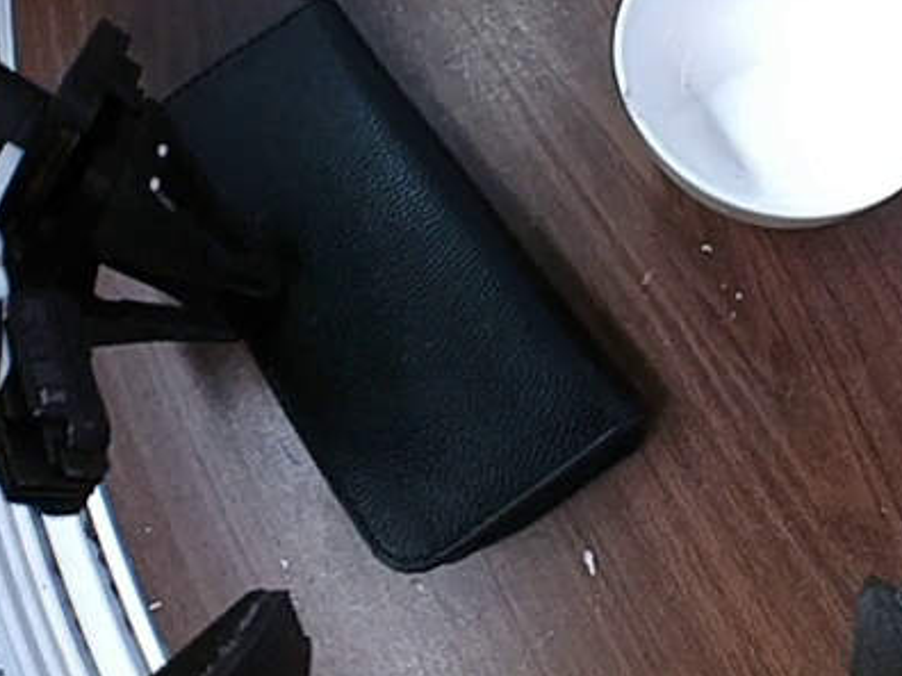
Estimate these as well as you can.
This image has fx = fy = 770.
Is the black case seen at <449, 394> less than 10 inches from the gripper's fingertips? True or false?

True.

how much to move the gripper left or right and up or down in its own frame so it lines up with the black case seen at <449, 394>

1.6 inches left / 2.7 inches down.

